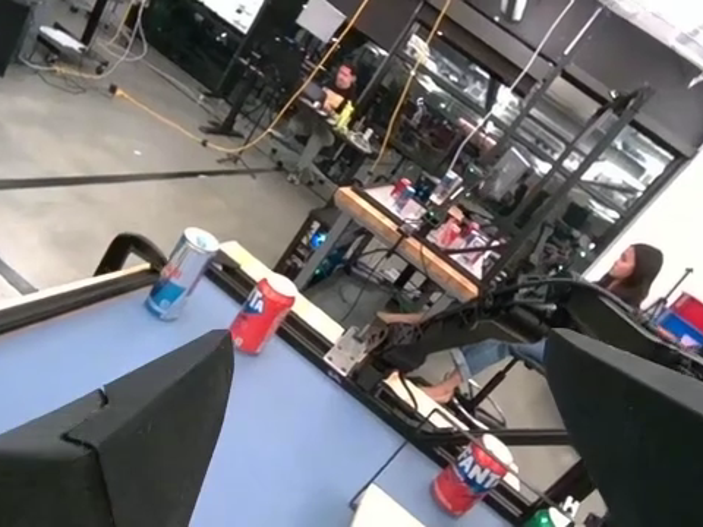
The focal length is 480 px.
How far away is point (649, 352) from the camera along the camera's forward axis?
0.410m

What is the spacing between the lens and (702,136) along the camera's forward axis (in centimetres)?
419.8

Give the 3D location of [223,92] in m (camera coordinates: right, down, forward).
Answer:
(-1.371, -1.822, 5.054)

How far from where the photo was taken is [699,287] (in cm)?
377.5

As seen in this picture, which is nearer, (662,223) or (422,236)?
(422,236)

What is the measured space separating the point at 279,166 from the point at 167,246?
282.2 centimetres

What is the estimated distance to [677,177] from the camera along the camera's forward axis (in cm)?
411.0

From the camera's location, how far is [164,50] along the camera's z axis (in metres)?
5.093

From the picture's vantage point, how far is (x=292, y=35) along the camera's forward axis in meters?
4.377

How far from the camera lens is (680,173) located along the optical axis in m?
4.111

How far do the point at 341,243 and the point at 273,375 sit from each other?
1.875 metres

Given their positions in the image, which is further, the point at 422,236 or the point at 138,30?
the point at 138,30

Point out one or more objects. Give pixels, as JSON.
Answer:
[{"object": "seated person", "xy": [627, 278]}]

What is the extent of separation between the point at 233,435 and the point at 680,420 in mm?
590

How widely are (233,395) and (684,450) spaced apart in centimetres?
63.7

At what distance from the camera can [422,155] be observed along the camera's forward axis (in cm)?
423.3

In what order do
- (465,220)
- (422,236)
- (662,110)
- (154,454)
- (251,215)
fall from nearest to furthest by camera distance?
(154,454) → (422,236) → (465,220) → (251,215) → (662,110)

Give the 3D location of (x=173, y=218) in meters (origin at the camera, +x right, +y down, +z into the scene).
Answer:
(-1.087, -0.273, 2.881)
